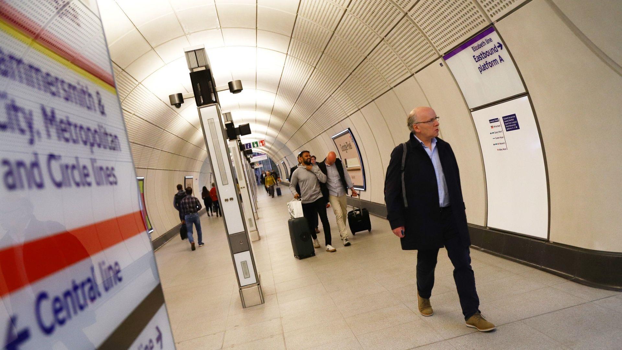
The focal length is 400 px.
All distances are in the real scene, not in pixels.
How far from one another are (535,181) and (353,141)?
8218mm

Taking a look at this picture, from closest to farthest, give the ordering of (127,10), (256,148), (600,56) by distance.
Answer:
(600,56) → (127,10) → (256,148)

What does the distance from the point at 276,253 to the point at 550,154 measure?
572 centimetres

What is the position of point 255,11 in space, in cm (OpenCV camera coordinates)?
(-119, -347, 841)

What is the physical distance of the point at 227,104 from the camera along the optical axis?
18.0 metres

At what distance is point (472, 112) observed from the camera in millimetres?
6148

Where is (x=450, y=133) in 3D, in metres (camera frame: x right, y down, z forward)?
(2.47, -0.74, 7.01)

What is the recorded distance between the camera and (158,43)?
885 centimetres

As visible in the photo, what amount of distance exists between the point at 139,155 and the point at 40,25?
549 inches

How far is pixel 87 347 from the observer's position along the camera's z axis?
904 millimetres

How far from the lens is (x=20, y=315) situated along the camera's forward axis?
0.75 metres

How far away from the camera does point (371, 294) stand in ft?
16.5

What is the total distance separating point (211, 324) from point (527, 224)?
173 inches

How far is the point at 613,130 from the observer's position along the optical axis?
388 centimetres

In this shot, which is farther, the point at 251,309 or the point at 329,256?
the point at 329,256

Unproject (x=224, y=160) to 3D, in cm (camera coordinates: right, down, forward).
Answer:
(-122, -20, 556)

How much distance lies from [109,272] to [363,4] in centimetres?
656

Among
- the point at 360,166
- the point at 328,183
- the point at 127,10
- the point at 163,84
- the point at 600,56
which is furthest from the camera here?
the point at 360,166

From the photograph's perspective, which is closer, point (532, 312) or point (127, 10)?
point (532, 312)

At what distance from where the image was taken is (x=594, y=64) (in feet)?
12.6

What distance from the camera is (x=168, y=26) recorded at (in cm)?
834

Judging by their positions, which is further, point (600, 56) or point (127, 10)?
point (127, 10)

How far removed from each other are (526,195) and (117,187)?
5.47m
